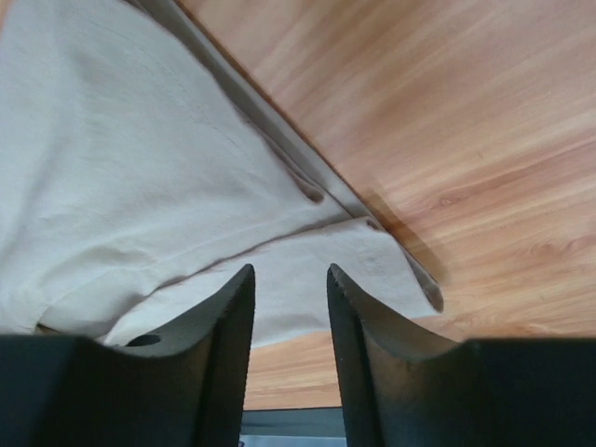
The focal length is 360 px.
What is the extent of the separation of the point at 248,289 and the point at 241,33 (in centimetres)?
8.5

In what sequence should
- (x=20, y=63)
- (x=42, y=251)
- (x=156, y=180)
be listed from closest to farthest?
(x=20, y=63)
(x=156, y=180)
(x=42, y=251)

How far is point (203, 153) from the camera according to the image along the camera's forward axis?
160 mm

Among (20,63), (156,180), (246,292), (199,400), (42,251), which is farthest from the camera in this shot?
(42,251)

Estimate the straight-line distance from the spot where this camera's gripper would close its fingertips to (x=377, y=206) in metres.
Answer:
0.052

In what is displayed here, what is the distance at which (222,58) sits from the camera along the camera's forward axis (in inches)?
4.94

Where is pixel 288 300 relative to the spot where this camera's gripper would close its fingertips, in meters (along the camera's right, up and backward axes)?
(-0.003, -0.034, -0.103)

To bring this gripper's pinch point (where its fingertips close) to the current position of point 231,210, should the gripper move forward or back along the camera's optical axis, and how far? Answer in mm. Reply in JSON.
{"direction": "forward", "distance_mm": 40}

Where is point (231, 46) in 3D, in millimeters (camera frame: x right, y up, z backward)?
(-21, 60, -122)

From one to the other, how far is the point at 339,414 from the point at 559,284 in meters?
0.370

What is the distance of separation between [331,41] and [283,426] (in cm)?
62.5

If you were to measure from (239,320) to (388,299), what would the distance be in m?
0.121

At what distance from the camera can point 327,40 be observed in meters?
0.115

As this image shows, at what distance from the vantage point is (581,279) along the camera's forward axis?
0.181 meters

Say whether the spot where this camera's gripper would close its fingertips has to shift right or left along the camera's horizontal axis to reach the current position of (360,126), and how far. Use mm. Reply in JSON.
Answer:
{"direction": "right", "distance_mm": 26}

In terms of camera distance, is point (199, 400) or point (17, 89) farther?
point (17, 89)

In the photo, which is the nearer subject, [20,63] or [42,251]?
[20,63]

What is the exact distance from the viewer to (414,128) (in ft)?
0.436

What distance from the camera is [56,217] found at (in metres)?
0.225

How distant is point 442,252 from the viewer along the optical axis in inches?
7.28

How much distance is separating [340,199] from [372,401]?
0.362 ft

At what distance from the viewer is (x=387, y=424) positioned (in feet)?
0.211

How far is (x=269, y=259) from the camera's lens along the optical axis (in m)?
0.215

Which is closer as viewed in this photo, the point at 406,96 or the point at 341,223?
the point at 406,96

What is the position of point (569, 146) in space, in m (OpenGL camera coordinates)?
(0.098, 0.027, -0.127)

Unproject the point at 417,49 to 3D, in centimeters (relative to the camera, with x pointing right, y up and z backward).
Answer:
(3.9, 5.4, -11.2)

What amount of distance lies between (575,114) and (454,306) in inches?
5.40
